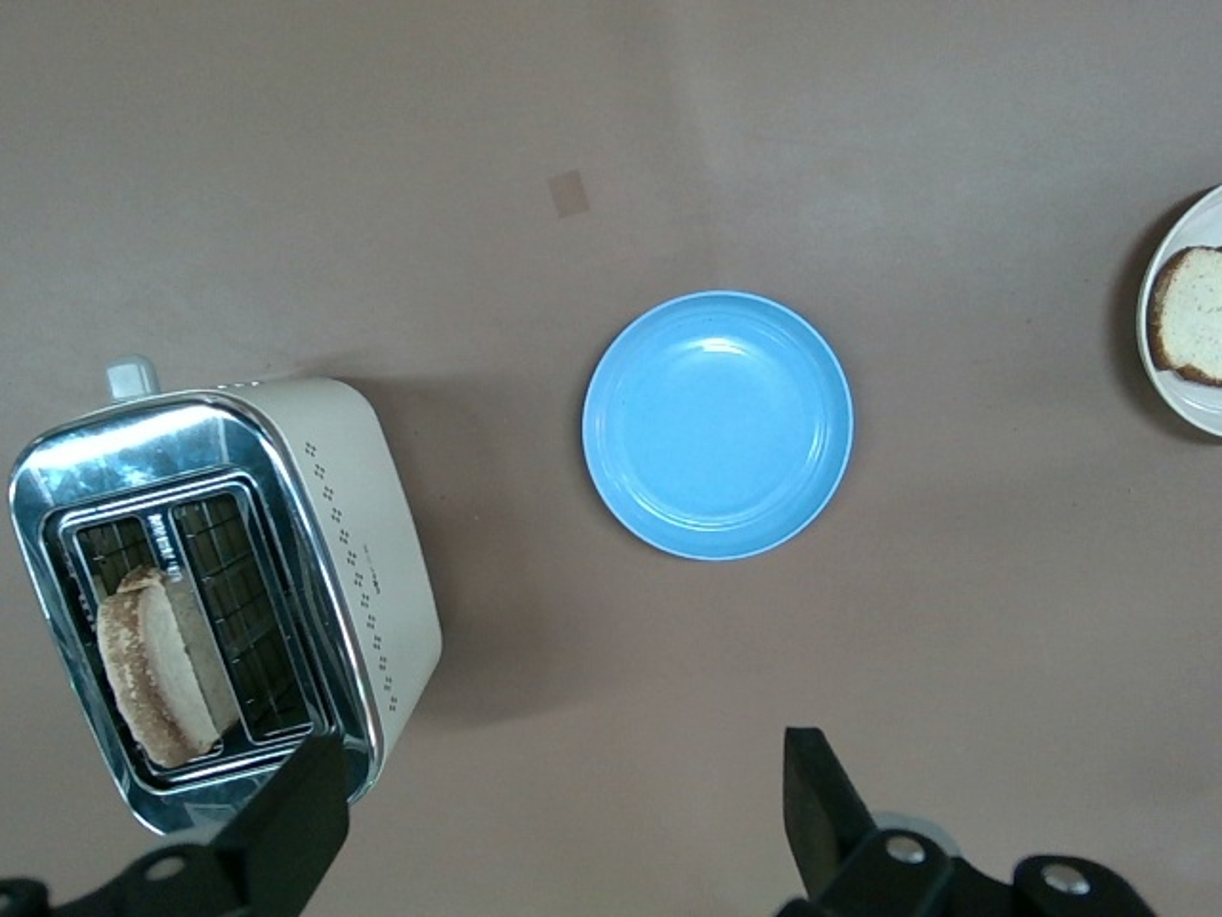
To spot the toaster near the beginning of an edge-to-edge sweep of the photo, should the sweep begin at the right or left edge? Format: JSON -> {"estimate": "left"}
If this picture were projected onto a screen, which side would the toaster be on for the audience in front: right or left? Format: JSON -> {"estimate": "left"}
